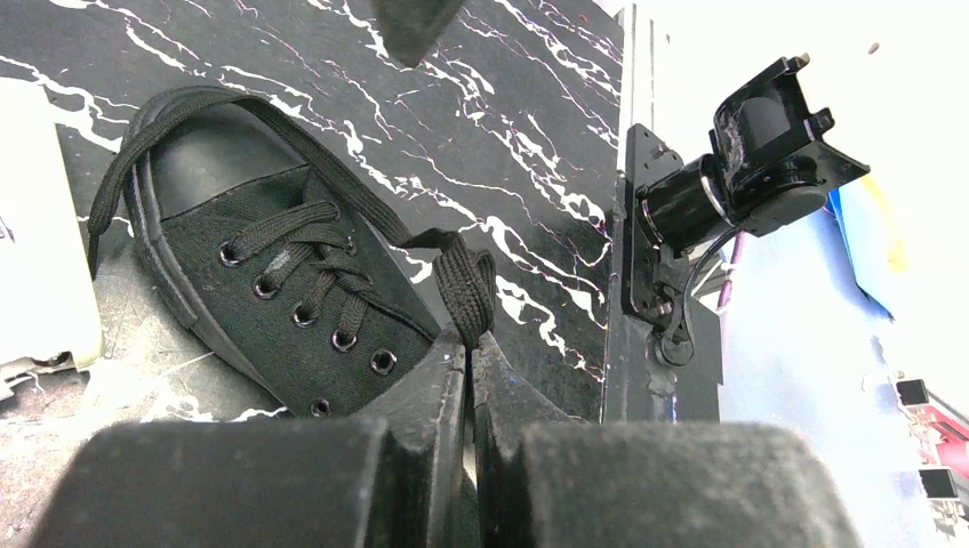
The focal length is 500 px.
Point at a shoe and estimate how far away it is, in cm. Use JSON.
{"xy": [283, 284], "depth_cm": 17.5}
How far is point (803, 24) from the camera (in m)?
0.534
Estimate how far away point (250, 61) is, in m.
0.253
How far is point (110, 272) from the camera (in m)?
0.186
